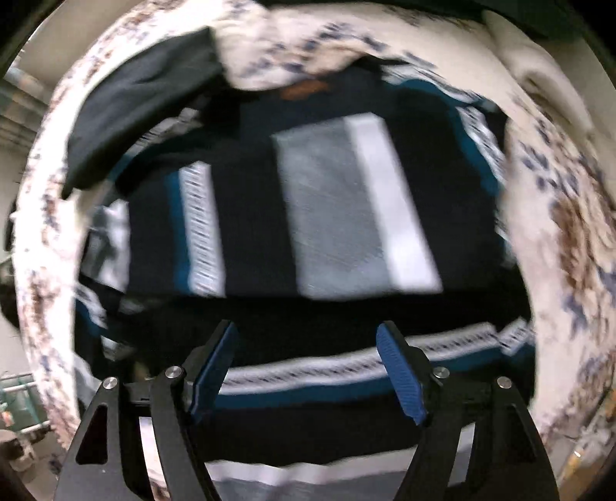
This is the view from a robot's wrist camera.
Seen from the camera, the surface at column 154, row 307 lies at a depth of 22 cm.
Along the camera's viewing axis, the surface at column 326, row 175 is 20 cm out.
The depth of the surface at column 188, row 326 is 22 cm.
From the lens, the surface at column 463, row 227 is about 17 cm away.
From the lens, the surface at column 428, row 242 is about 18 cm away.
